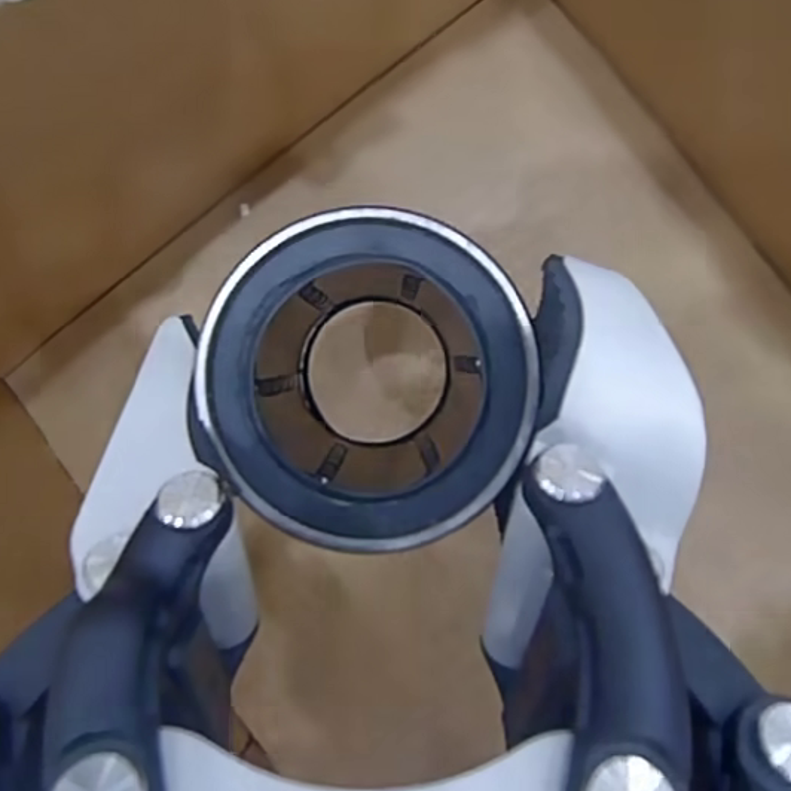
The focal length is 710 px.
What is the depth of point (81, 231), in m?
0.183
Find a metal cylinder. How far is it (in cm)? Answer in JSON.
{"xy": [235, 384], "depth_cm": 10.0}
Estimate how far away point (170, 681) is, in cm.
7.3
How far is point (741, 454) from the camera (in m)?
0.209
